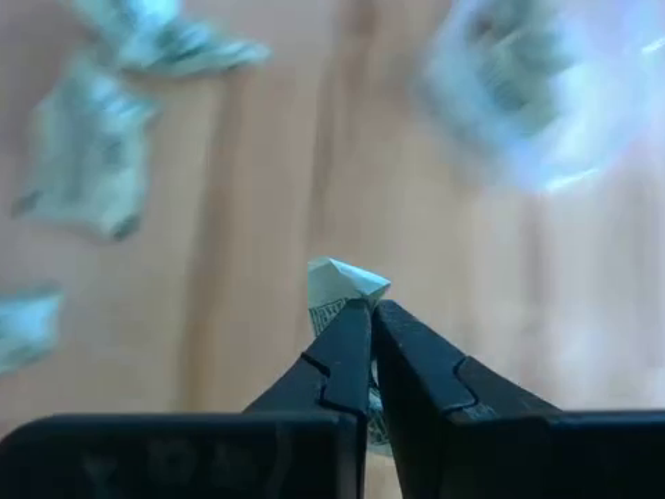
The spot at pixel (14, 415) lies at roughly 5.2 in from the camera.
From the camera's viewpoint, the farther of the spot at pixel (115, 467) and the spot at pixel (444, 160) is the spot at pixel (444, 160).
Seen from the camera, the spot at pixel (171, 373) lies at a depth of 6.0 in.
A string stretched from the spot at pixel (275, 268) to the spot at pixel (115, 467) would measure 5.4 in.
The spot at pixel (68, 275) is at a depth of 5.6 in.
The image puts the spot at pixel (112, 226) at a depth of 5.8 in.
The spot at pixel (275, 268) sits 6.8 in from the camera.
